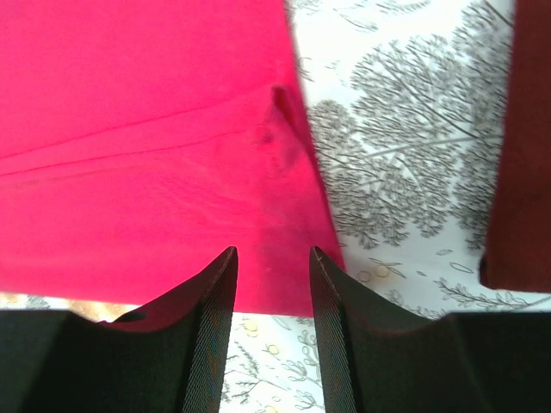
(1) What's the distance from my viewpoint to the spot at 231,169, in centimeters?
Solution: It's about 16.8 centimeters away.
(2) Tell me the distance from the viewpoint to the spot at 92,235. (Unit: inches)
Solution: 9.2 inches from the camera.
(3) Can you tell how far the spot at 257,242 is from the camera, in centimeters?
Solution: Roughly 17.9 centimeters.
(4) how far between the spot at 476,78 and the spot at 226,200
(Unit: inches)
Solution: approx 4.7 inches
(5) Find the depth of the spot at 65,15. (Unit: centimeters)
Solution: Its depth is about 17.5 centimeters.
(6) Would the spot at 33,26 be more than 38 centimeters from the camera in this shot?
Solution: nope
